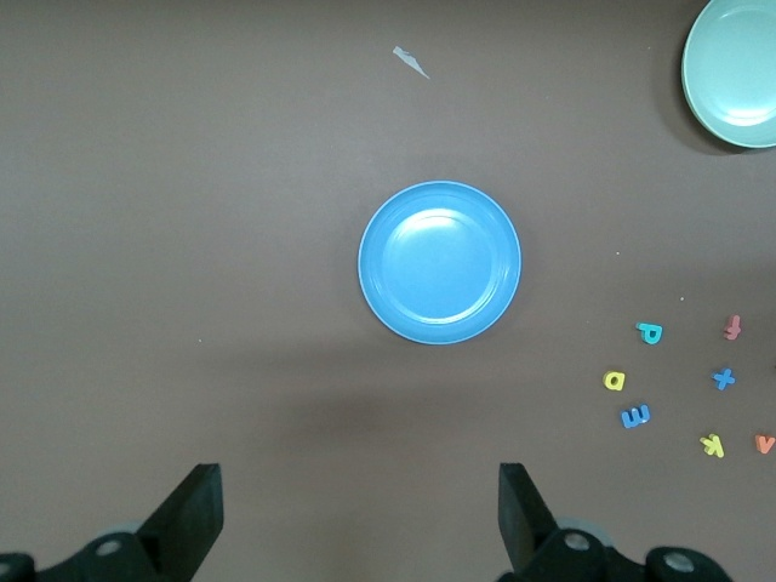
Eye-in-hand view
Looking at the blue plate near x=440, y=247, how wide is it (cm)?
The blue plate near x=440, y=247: about 19.7 centimetres.
